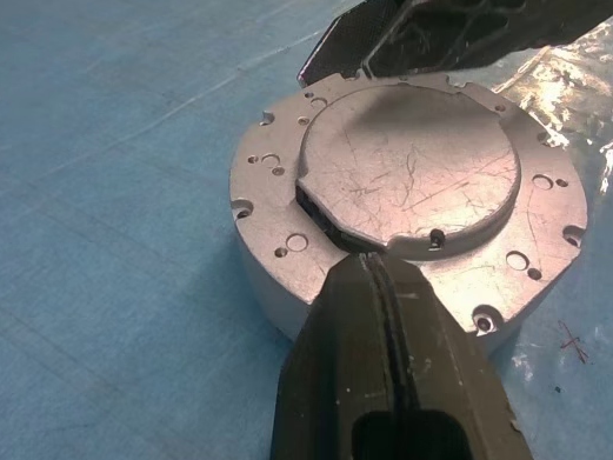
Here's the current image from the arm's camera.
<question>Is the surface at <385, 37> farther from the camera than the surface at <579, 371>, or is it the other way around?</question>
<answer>The surface at <579, 371></answer>
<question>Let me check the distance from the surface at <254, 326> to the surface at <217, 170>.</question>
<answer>0.074 m</answer>
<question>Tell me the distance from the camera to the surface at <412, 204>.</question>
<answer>0.106 m</answer>
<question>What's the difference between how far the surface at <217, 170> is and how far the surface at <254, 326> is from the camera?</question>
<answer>0.048 m</answer>
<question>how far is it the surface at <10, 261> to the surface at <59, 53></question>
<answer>0.151 m</answer>
